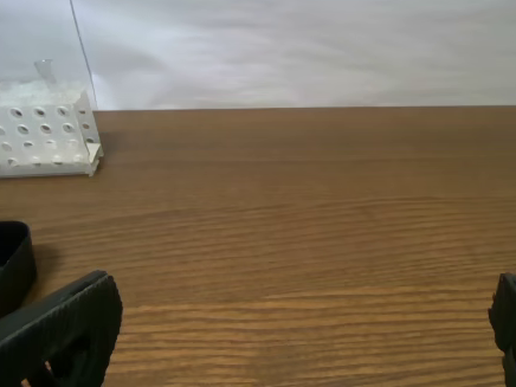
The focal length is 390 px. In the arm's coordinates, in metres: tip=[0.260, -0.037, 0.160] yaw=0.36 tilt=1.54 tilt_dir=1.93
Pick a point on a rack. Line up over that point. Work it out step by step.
Rack: at (11, 137)
Going straight down, the gripper lands: below the image
Offset right in the image ≈ -0.309 m
Offset up in the image ≈ 0.291 m
Image right, in the arm's axes = (cos(yaw), sin(yaw)) = (cos(0.36), sin(0.36)) = (0.936, 0.352)
Image up, in the arm's axes = (-sin(yaw), cos(yaw)) = (-0.352, 0.936)
Move = offset right * image right + offset up * image up = -0.309 * (0.936, 0.352) + 0.291 * (-0.352, 0.936) = (-0.392, 0.164) m
Goal = tip + move = (0.260, -0.037) + (-0.392, 0.164) = (-0.132, 0.127) m
Distance to move = sqrt((-0.392)^2 + 0.164^2) = 0.425 m
Already lined up (within 0.02 m)? 0.425 >= 0.02, so no
